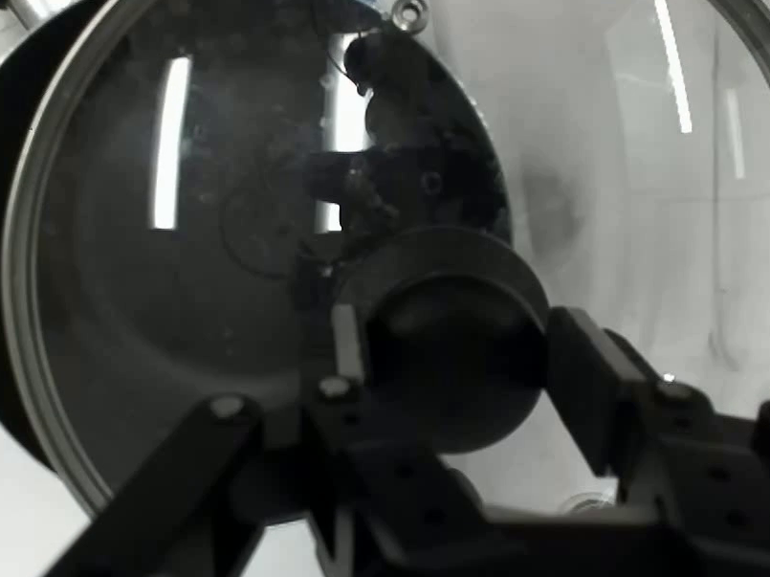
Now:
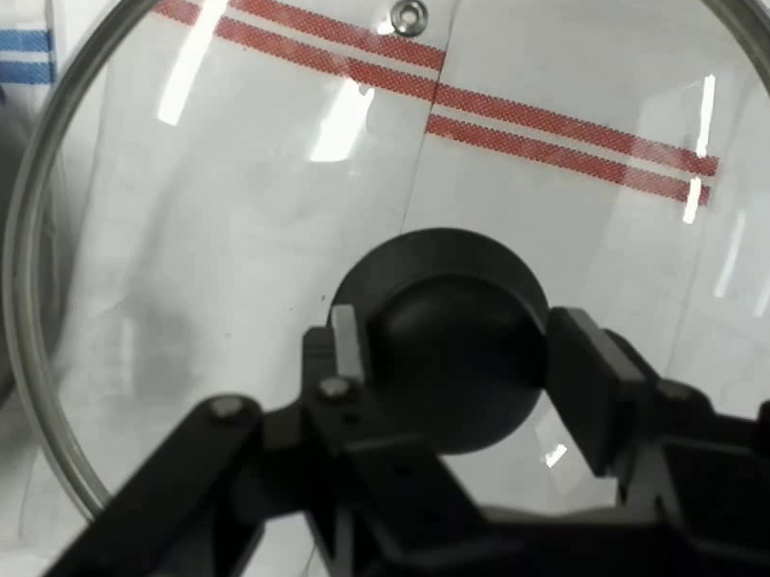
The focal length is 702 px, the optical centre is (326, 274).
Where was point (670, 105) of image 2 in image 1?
out of view
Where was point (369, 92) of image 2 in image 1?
out of view
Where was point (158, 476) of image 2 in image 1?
on the gripper
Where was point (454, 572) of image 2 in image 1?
on the gripper
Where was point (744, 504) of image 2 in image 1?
on the gripper
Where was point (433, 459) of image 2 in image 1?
on the gripper
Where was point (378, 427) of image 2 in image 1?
on the gripper
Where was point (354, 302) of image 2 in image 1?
on the gripper
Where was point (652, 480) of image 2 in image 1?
on the gripper
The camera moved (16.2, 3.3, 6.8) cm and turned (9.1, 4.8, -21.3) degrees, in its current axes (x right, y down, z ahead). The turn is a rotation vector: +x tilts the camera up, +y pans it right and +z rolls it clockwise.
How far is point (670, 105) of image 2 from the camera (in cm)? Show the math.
In image 1: out of view, so can't triangulate
Depth by eye ≈ 33.0 cm
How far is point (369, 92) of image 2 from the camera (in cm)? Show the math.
In image 1: out of view, so can't triangulate
Depth by eye ≈ 32.4 cm
